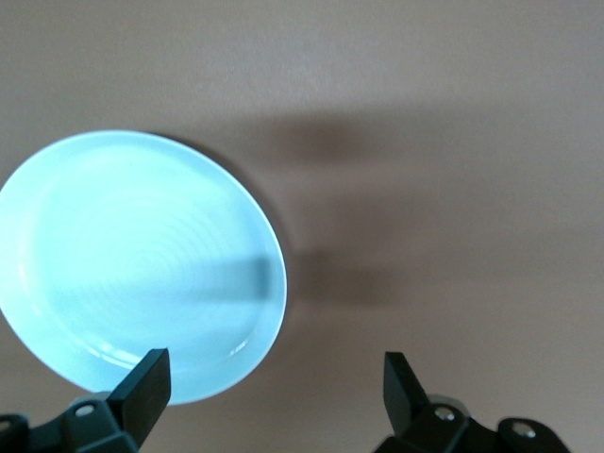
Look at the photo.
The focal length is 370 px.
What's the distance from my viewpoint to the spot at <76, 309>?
247 millimetres
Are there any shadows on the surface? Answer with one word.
Yes
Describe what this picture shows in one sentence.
A pale blue round plate lies on a plain greyish-brown surface with soft shadows to its right, and two black gripper fingers show at the bottom edge.
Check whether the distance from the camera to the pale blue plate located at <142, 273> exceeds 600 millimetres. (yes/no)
no
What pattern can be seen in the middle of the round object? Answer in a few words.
Faint concentric rings
